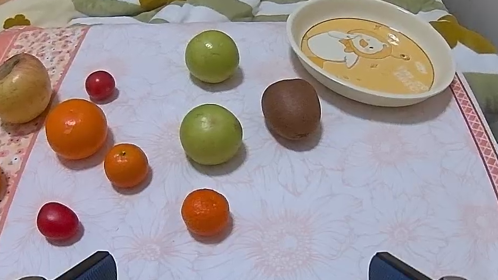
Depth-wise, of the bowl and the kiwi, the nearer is the kiwi.
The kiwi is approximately 5.1 centimetres in width.
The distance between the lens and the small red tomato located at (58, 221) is 28.7 centimetres.
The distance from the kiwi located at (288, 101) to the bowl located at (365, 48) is 17.2 centimetres.
